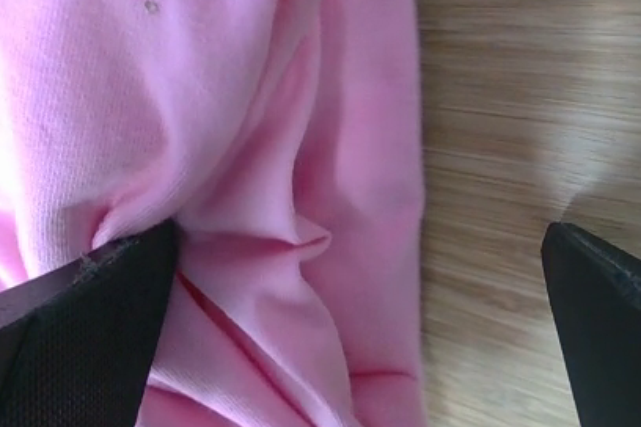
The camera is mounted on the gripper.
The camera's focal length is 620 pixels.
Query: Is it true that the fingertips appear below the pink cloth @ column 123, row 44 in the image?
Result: Yes.
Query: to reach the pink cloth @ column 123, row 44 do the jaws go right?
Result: no
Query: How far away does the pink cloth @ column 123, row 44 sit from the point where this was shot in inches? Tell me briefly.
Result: Depth: 4.2 in.
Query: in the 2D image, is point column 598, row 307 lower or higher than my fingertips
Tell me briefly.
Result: In the 2D image, point column 598, row 307 appears lower than the fingertips.
